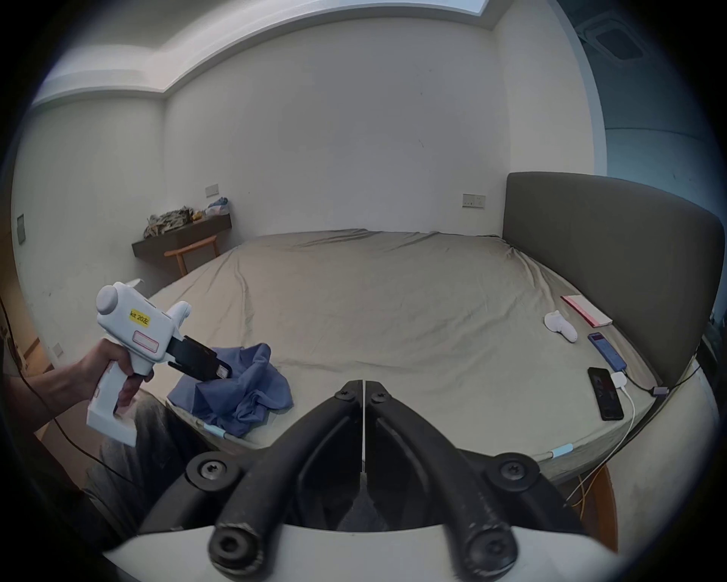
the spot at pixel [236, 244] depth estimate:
175.9cm
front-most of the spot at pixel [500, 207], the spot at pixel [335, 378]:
The spot at pixel [335, 378]
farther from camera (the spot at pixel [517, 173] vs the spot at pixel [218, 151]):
The spot at pixel [218, 151]
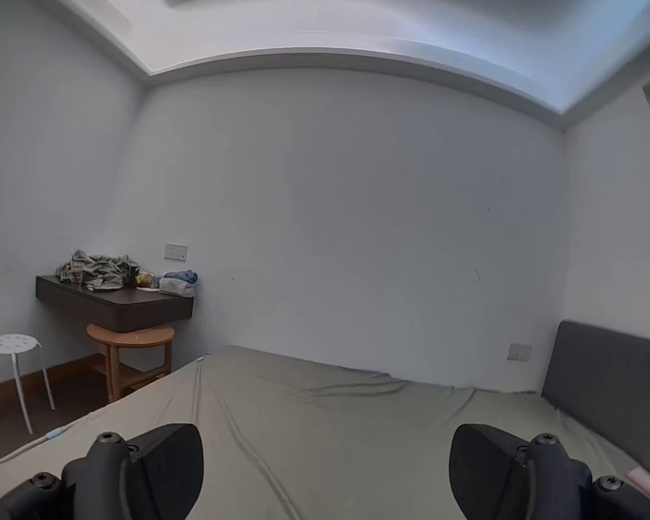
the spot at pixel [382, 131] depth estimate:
149.8cm
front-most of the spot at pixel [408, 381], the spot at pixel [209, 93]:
The spot at pixel [408, 381]
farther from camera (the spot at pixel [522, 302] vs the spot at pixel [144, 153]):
The spot at pixel [144, 153]
